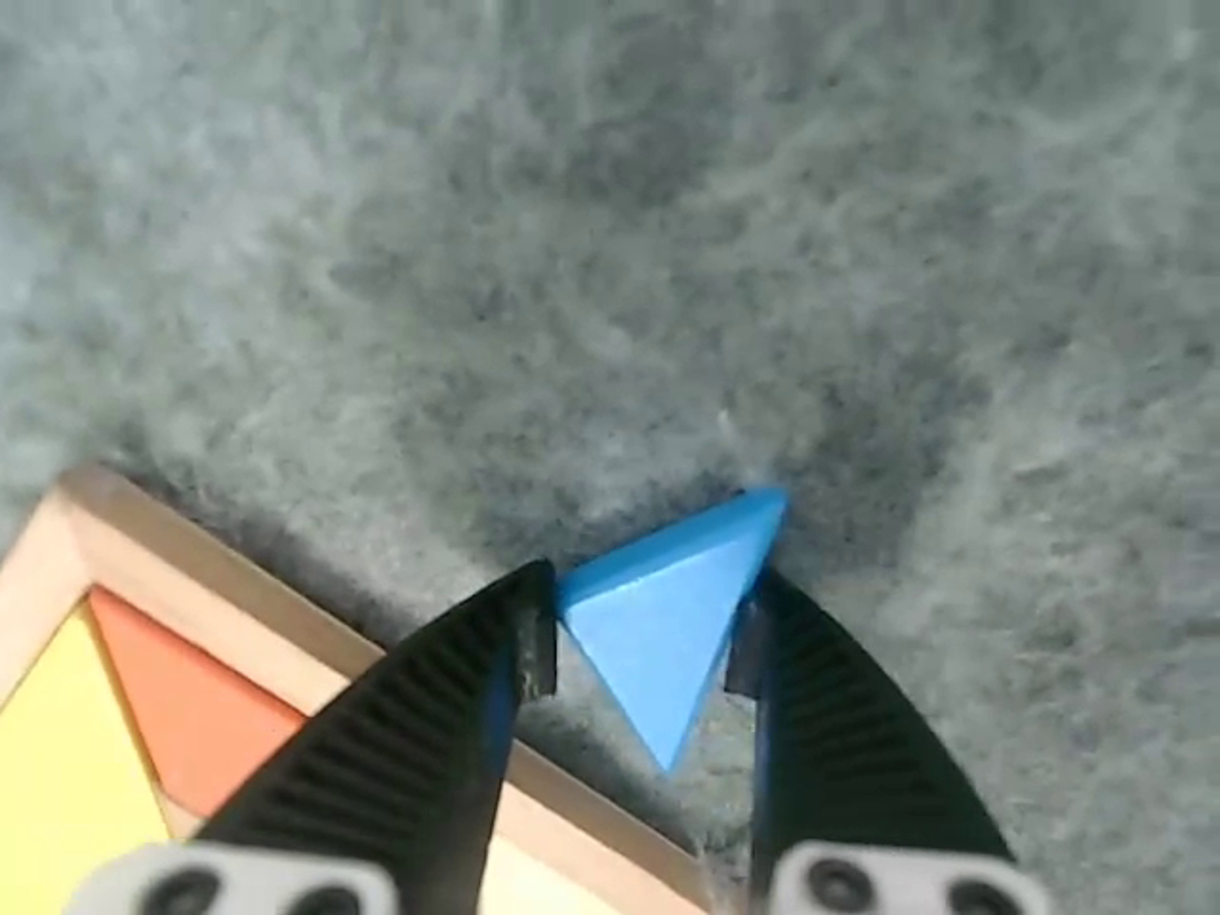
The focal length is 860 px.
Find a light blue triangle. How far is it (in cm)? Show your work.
Location: (666, 607)
Edges: (580, 566), (728, 632)
Span in pixels = √((728 - 580)² + (632 - 566)²) = 162 px
Actual span ≈ 2.2 cm
Depth = focal length × actual span / span in pixels = 860 × 2.2 / 162 = 11.7 cm
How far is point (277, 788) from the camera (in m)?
0.081
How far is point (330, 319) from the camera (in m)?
0.107
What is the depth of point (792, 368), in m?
0.106
